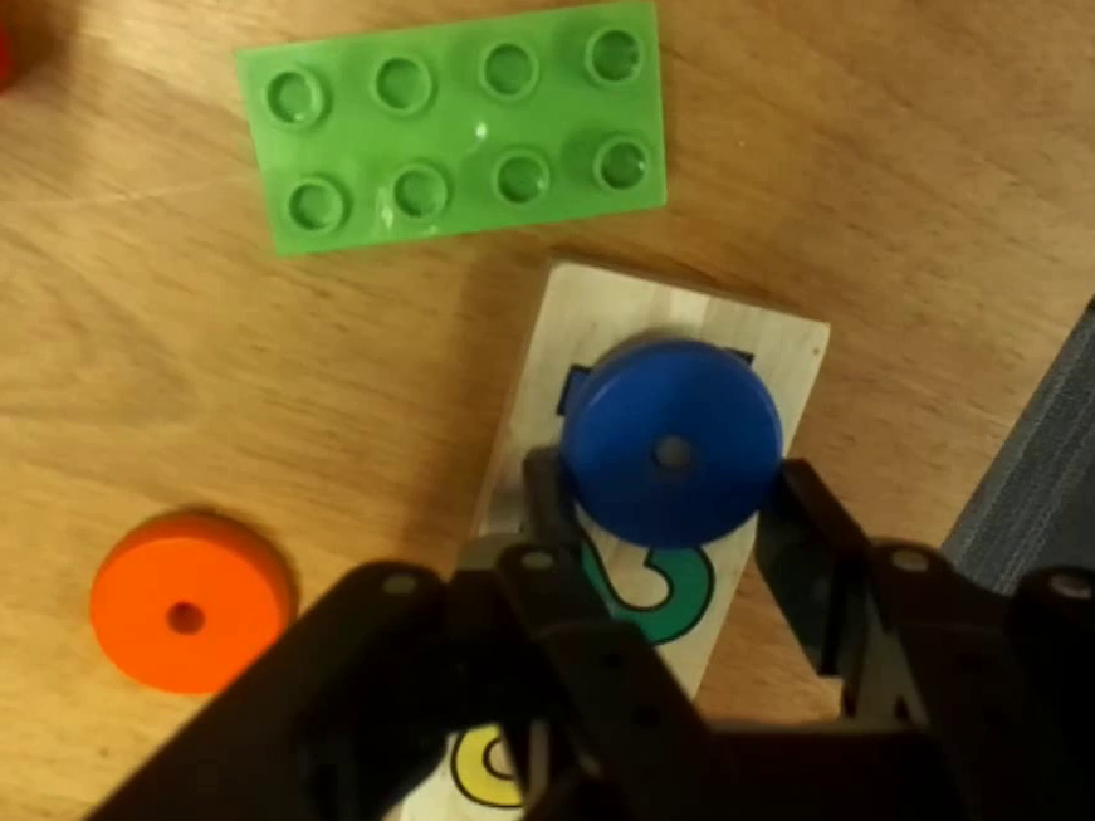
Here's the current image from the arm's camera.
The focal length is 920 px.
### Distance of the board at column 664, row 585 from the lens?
Approximately 17 cm.

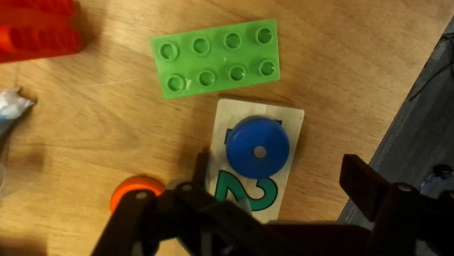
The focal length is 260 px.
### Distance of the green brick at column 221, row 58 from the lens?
Approximately 14 cm.

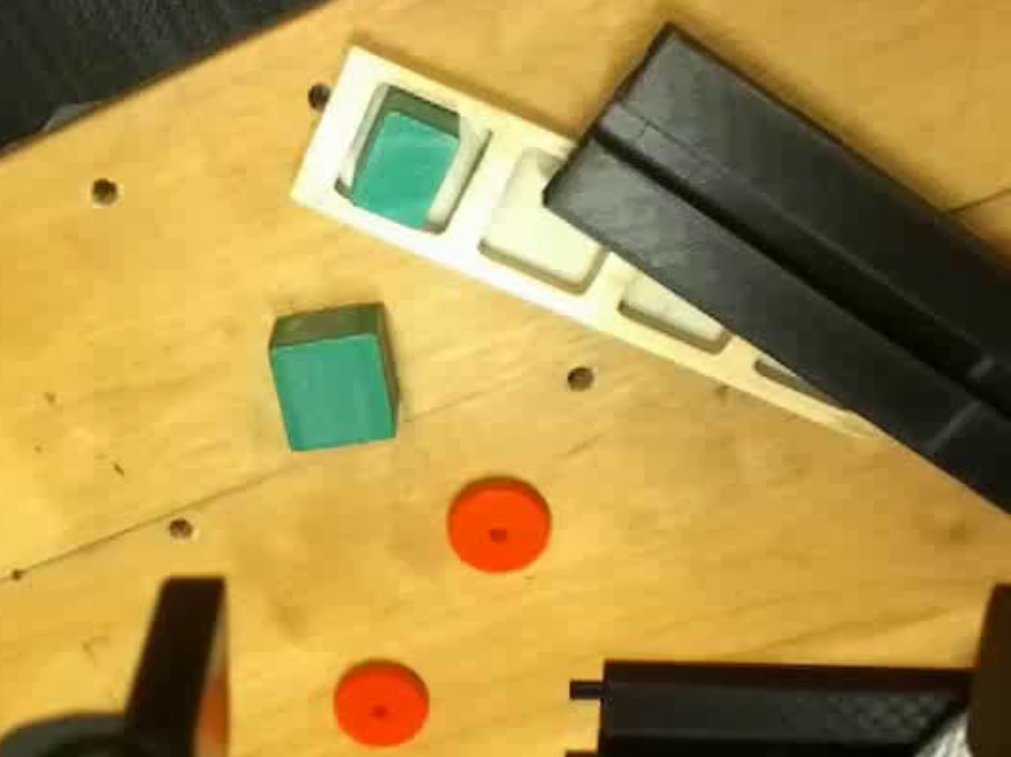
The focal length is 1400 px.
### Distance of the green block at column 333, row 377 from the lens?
Approximately 47 cm.

